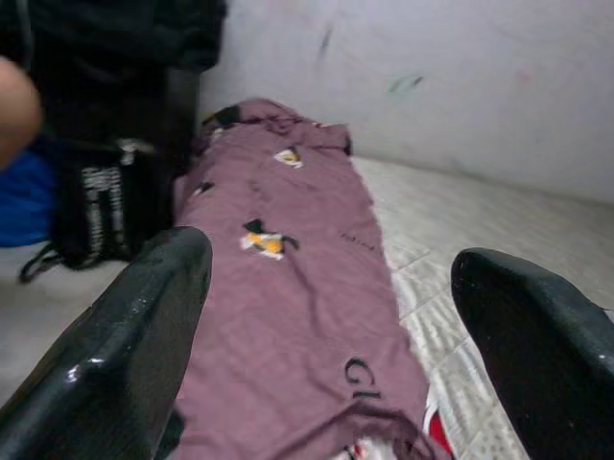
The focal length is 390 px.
Operator: How far away does pixel (x=212, y=444) sit from the point where this was shot?
1. 20.2 cm
2. 38.6 cm
Robot: 2. 38.6 cm
Operator: Looking at this photo, what's the depth of pixel (x=220, y=28)?
1. 69.4 cm
2. 99.9 cm
Robot: 2. 99.9 cm
Operator: Does the camera see pixel (x=168, y=446) at a greater distance than pixel (x=478, y=269)?
1. No
2. Yes
Robot: 2. Yes
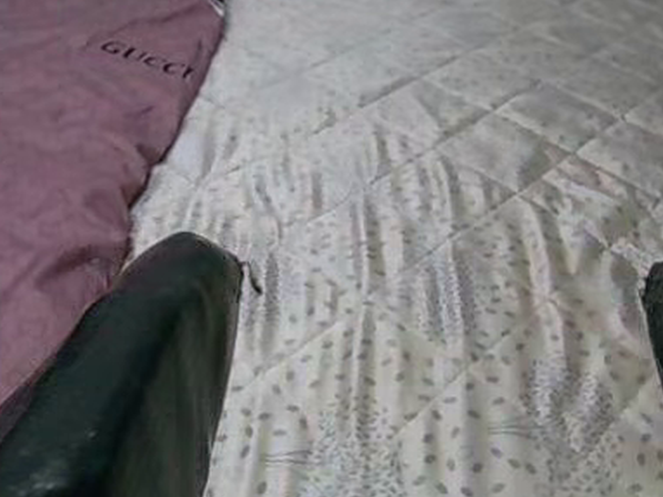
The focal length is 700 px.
Operator: How far away does pixel (x=360, y=385) sit from the point where this was shot?
1. 47.2 cm
2. 23.3 cm
Robot: 1. 47.2 cm
Operator: Looking at this photo, what's the depth of pixel (x=499, y=179)?
1. 31.3 cm
2. 256.4 cm
3. 127.2 cm
4. 63.1 cm
Robot: 4. 63.1 cm
Operator: Does the camera see pixel (x=610, y=302) at a greater distance than pixel (x=546, y=64)?
1. Yes
2. No
Robot: 2. No
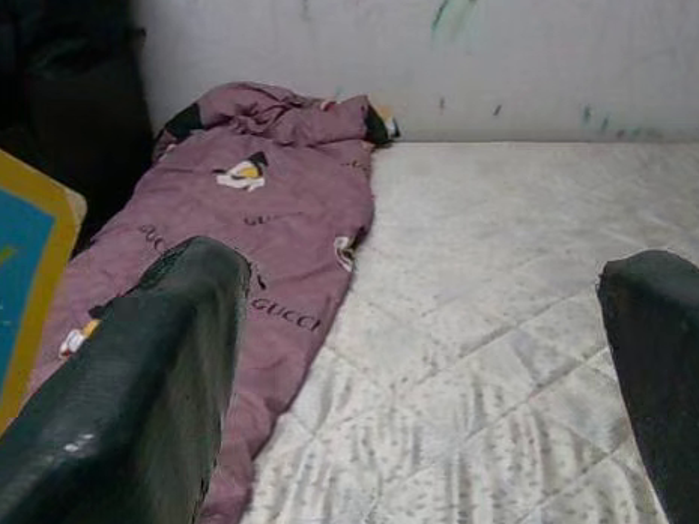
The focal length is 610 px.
Operator: How far away does pixel (x=438, y=51) sit from the point where this was shot?
1. 123.3 cm
2. 72.2 cm
Robot: 1. 123.3 cm
Operator: Looking at this photo, what's the depth of pixel (x=0, y=171)?
1. 27.0 cm
2. 17.2 cm
Robot: 1. 27.0 cm
Operator: Does the camera see pixel (x=469, y=304) at a greater distance than pixel (x=390, y=385)?
1. Yes
2. No
Robot: 1. Yes
